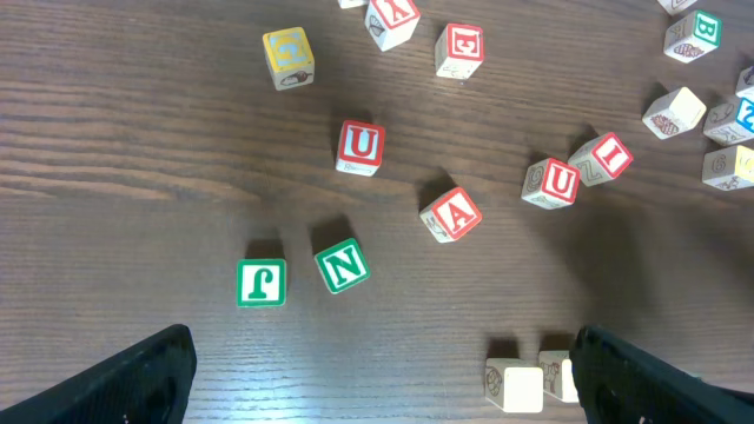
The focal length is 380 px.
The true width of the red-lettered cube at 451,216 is 0.037 meters.
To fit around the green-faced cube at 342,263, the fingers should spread 0.029 meters.
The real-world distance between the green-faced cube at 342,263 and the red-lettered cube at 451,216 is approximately 0.086 meters.
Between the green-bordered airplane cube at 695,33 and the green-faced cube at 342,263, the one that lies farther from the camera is the green-bordered airplane cube.
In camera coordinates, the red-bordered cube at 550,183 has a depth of 0.298 meters.
